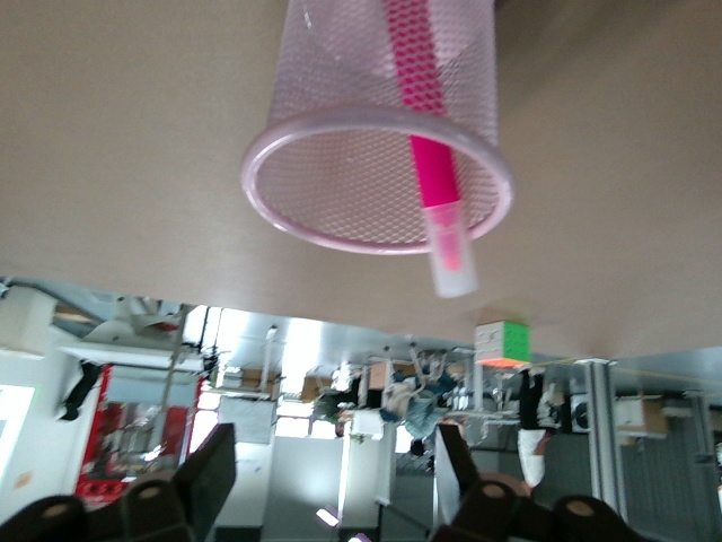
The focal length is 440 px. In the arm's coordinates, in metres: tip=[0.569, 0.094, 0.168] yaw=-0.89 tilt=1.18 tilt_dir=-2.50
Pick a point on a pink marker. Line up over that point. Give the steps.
Pink marker: at (463, 273)
Going straight down, the gripper lands at: (354, 245)
Gap right in the picture ≈ 0.045 m
Gap up in the picture ≈ 0.008 m (as if seen from straight overhead; perspective puts the point's pixel below the landing spot)
Picture right, in the arm's axes = (cos(yaw), sin(yaw)) = (cos(-0.89), sin(-0.89)) = (0.629, -0.777)
Picture up, in the arm's axes = (-sin(yaw), cos(yaw)) = (0.777, 0.629)
Move = gap right × picture right + gap up × picture up = 0.045 × (0.629, -0.777) + 0.008 × (0.777, 0.629) = (0.035, -0.030) m
Goal = tip + move = (0.569, 0.094) + (0.035, -0.030) = (0.604, 0.064) m
Distance to move = √(0.035² + (-0.030)²) = 0.046 m
Lined up to begin with (within 0.02 m)? 0.046 ≥ 0.02, so no
